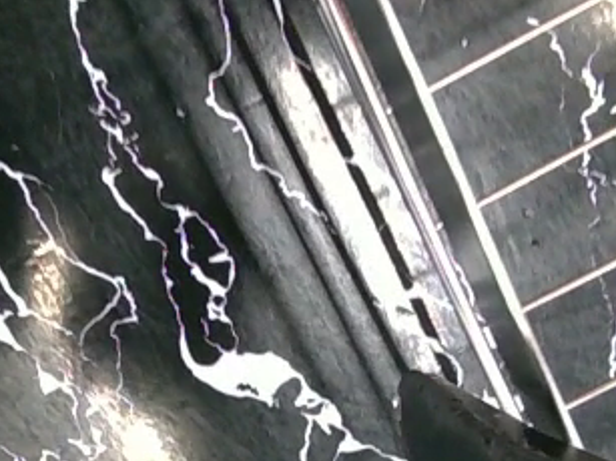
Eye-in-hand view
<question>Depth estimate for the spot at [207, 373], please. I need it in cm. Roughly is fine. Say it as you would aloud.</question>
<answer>twenty-two centimetres</answer>
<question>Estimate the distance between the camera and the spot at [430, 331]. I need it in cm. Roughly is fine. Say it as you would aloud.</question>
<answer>twenty-three centimetres</answer>
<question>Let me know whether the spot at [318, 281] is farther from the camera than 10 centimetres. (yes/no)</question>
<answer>yes</answer>
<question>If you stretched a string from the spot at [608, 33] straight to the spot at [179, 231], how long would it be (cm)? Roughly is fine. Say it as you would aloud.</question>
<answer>twelve centimetres</answer>
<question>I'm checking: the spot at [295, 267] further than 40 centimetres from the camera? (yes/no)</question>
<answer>no</answer>
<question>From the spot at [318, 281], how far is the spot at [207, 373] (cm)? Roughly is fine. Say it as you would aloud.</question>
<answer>four centimetres</answer>
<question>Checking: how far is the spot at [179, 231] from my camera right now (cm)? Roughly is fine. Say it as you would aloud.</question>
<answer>twenty-one centimetres</answer>
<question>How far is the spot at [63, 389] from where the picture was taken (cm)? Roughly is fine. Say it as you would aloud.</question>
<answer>twenty-one centimetres</answer>
